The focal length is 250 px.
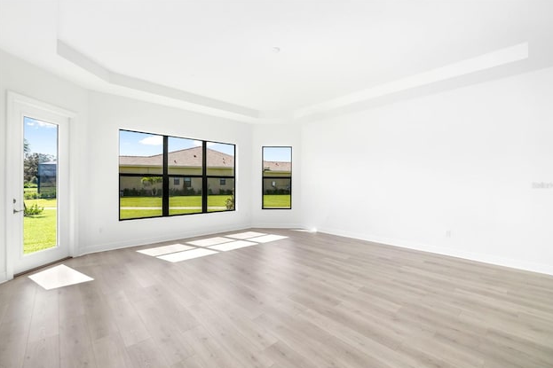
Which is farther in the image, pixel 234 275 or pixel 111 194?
pixel 111 194

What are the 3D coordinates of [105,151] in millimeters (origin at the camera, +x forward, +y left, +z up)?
(4737, 3173, 608)

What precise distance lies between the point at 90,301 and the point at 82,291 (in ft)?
1.27

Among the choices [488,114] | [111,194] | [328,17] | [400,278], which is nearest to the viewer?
[328,17]

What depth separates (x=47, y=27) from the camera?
286cm

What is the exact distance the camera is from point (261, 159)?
7.14 m

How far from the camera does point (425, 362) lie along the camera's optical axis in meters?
1.78

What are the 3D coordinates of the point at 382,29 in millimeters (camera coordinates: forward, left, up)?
(3031, -1270, 1853)

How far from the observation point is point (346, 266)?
388 cm

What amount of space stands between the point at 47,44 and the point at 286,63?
3.05 meters

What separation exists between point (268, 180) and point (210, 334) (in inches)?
208

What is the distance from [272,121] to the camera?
22.4 ft

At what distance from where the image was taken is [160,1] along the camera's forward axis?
2616 mm

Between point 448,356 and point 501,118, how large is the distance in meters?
3.87

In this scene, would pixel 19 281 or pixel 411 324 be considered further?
pixel 19 281

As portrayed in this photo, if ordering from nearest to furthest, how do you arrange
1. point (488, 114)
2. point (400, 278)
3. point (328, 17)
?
point (328, 17)
point (400, 278)
point (488, 114)

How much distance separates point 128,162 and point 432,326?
5.98m

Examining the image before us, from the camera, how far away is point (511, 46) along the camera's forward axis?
3387 mm

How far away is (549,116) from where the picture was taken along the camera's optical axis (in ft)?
11.8

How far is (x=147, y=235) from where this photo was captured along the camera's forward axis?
5.29m

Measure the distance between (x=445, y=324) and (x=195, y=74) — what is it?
479cm

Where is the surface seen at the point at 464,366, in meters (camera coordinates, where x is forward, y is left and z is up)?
(1.74, -1.32, -1.28)

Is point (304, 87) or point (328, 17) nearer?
point (328, 17)
